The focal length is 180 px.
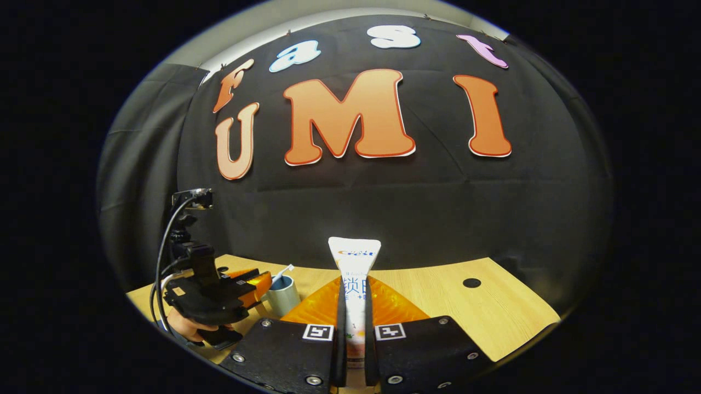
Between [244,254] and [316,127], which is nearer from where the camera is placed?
[316,127]

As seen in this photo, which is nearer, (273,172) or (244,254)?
(273,172)

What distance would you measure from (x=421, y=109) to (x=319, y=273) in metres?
0.596

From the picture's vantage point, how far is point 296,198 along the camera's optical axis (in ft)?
1.588

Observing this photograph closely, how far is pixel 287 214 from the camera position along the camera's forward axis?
0.504 meters

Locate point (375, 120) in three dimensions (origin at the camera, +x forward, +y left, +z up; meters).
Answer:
(0.383, -0.053, 0.230)

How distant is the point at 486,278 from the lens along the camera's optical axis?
332 mm

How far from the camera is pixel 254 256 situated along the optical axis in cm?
57.7

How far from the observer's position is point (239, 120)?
0.482m

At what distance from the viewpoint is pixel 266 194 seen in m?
0.505

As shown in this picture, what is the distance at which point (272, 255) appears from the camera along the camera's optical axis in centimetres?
56.1

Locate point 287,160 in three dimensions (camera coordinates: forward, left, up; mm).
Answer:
(460, 190, 139)

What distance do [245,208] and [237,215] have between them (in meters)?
0.057

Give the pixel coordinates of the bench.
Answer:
[482,312]

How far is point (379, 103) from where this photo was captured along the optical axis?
37.0cm

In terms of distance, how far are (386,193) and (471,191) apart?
0.738ft

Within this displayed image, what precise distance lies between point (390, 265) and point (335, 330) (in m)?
0.452
